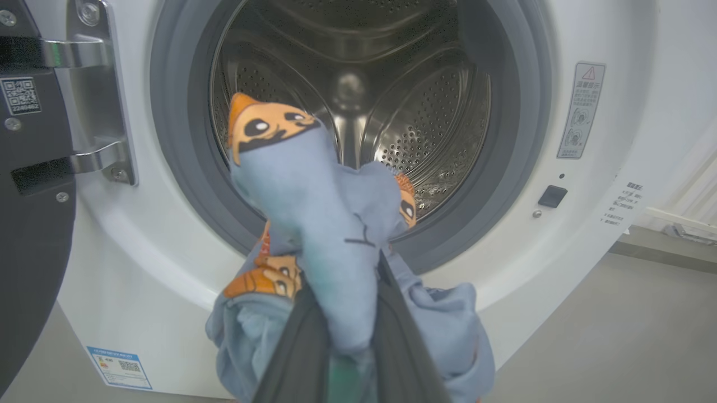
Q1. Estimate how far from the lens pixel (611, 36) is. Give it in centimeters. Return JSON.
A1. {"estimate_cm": 18.6}

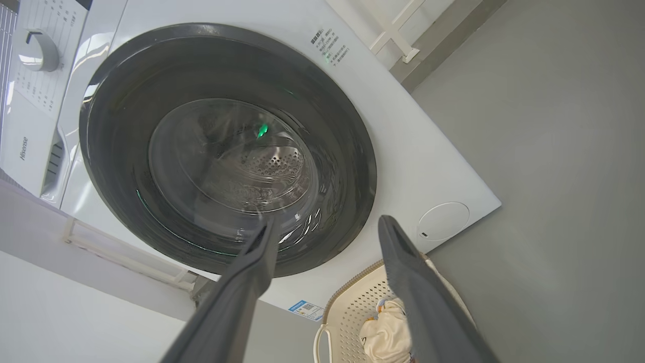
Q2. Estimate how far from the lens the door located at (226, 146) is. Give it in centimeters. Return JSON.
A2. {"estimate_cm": 42.6}

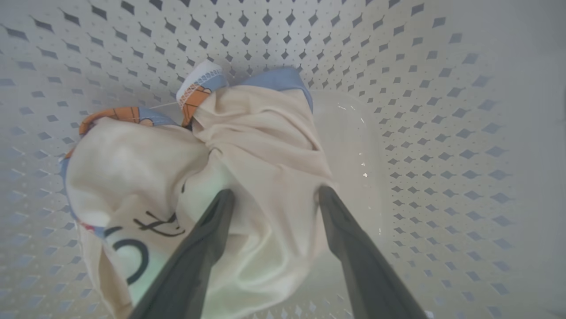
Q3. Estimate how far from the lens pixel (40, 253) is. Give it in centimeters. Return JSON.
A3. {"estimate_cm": 11.6}

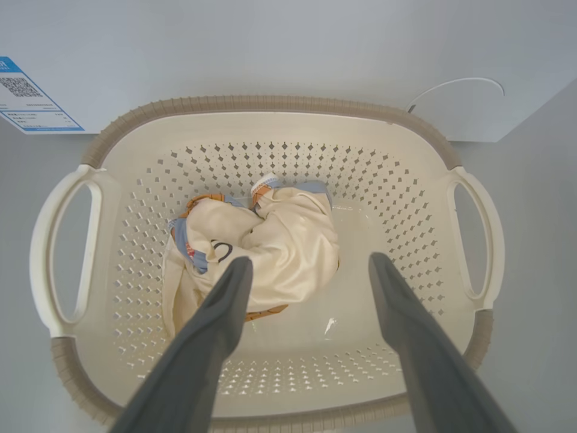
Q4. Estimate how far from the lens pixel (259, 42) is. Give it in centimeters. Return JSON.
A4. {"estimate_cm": 21.9}

